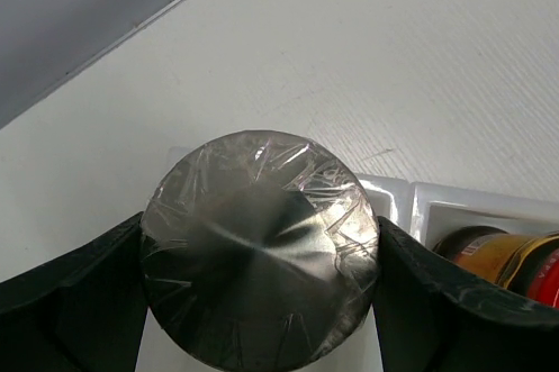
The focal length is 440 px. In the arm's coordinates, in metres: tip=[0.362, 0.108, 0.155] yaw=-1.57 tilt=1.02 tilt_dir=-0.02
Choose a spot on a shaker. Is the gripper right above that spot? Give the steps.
Shaker: pixel (259, 251)
Where the gripper would land: (262, 224)
Offset right in the image ~ -0.001 m
Offset up in the image ~ -0.007 m
Image right, in the arm's axes = (cos(yaw), sin(yaw)) = (cos(-1.57), sin(-1.57)) = (0.001, -1.000)
Image up, in the arm's axes = (-sin(yaw), cos(yaw)) = (1.000, 0.001)
Move = offset right * image right + offset up * image up = -0.001 * (0.001, -1.000) + (-0.007) * (1.000, 0.001) = (-0.007, 0.001) m
New position = tip + move = (0.362, 0.108) + (-0.007, 0.001) = (0.355, 0.109) m
Distance to move = sqrt((-0.007)**2 + 0.001**2) = 0.007 m
Lined up (within 0.02 m)? 0.007 < 0.02, so yes
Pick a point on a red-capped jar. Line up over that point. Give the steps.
Red-capped jar: pixel (557, 265)
Where the gripper would land: (262, 224)
Offset right in the image ~ 0.102 m
Offset up in the image ~ -0.013 m
Image right, in the arm's axes = (cos(yaw), sin(yaw)) = (cos(-1.57), sin(-1.57)) = (0.001, -1.000)
Image up, in the arm's axes = (-sin(yaw), cos(yaw)) = (1.000, 0.001)
Move = offset right * image right + offset up * image up = 0.102 * (0.001, -1.000) + (-0.013) * (1.000, 0.001) = (-0.013, -0.102) m
New position = tip + move = (0.362, 0.108) + (-0.013, -0.102) = (0.349, 0.006) m
Distance to move = sqrt((-0.013)**2 + (-0.102)**2) = 0.103 m
Lined up before moving (within 0.02 m)? 0.103 >= 0.02, so no
